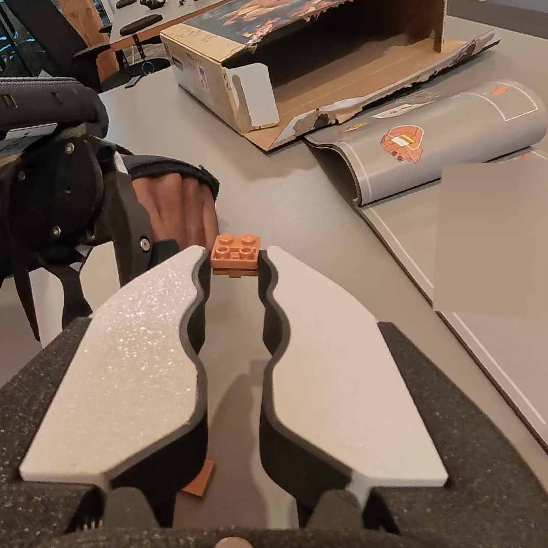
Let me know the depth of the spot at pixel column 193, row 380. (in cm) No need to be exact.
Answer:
8cm
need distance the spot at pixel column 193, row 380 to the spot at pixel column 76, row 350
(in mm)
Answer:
26mm
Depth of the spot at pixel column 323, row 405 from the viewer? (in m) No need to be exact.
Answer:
0.08m
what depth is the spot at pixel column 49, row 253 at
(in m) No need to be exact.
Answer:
0.21m
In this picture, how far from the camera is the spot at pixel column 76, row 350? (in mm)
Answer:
81mm
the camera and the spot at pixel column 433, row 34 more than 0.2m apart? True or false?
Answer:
true
